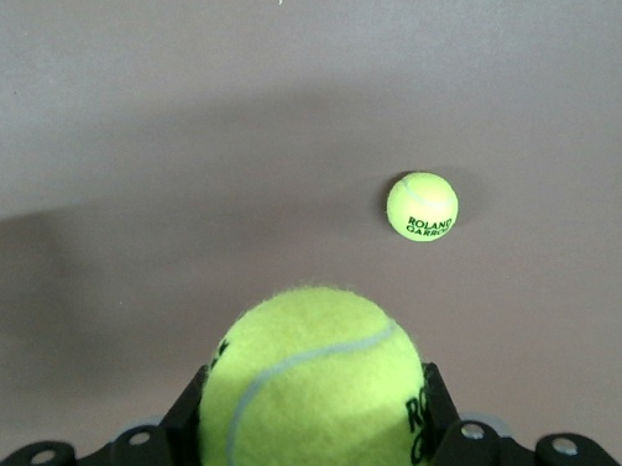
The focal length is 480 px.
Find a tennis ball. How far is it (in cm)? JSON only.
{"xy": [313, 403], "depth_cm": 11.7}
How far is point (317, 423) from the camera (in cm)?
11.6
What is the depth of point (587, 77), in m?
0.458
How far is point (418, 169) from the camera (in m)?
0.487
